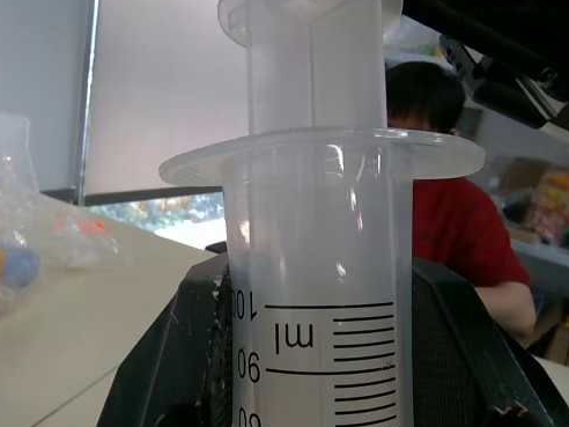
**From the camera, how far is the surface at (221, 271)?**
84 millimeters

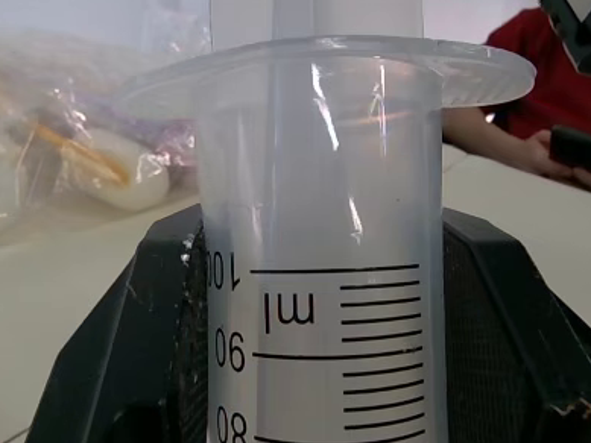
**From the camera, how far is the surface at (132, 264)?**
76 millimeters

